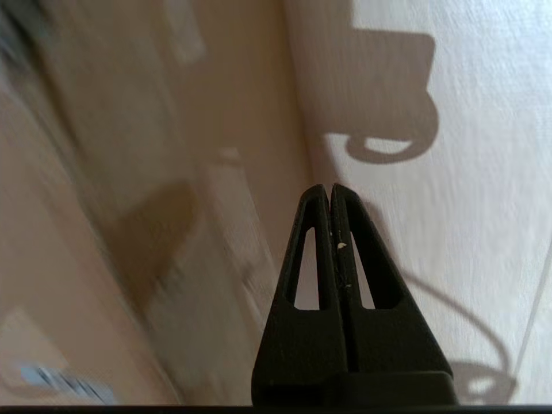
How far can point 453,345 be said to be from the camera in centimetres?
27.6

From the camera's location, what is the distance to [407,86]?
0.173 meters

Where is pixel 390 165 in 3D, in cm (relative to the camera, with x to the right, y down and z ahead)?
(6.4, -2.3, 20.3)

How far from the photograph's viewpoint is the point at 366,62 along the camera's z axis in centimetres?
17.5

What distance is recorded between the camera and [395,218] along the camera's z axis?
0.730ft

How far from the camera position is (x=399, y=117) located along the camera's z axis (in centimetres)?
18.4

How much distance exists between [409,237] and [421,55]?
110 millimetres

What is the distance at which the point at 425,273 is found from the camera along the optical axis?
240mm

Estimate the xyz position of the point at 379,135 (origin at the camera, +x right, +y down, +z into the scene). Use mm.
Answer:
(55, -38, 195)

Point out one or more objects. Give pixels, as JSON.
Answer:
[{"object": "shoebox", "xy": [102, 173]}]

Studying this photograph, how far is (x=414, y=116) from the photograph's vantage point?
180 millimetres

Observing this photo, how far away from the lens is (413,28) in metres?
0.157
